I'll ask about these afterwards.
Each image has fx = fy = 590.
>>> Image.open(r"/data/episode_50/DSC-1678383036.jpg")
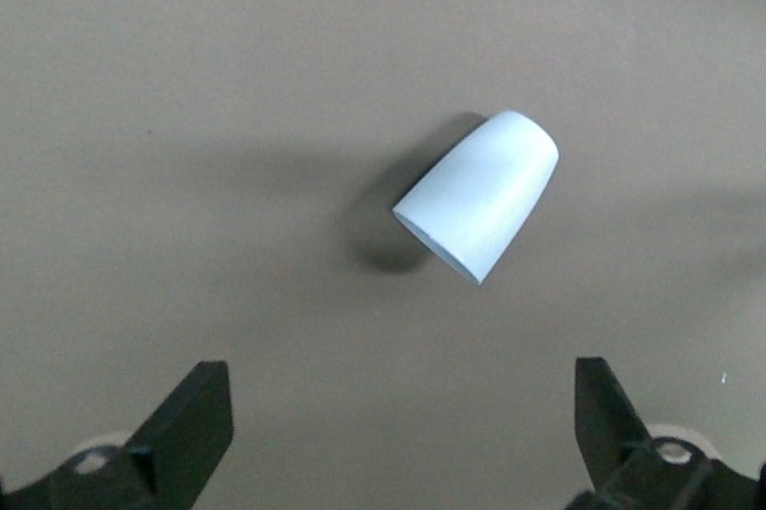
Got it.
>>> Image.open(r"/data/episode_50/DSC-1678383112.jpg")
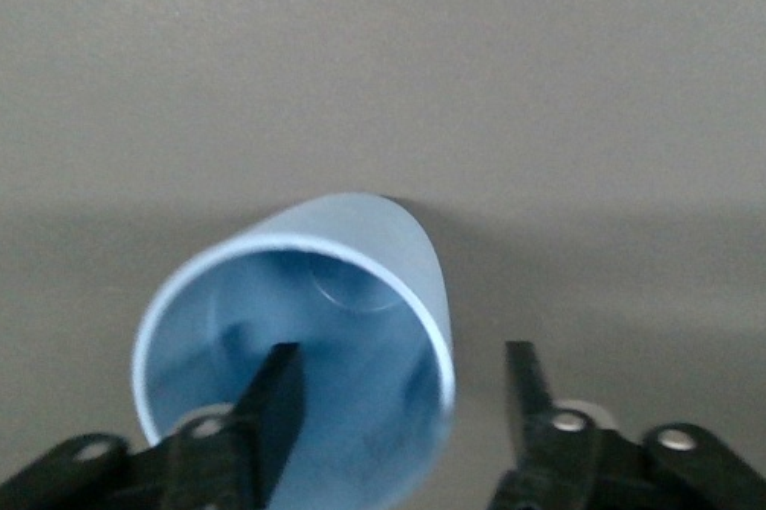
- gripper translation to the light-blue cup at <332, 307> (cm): left 3.3, then up 0.3, then forward 7.2
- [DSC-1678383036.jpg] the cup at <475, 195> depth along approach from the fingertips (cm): 21.3
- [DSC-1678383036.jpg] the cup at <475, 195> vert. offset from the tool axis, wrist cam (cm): up 3.0
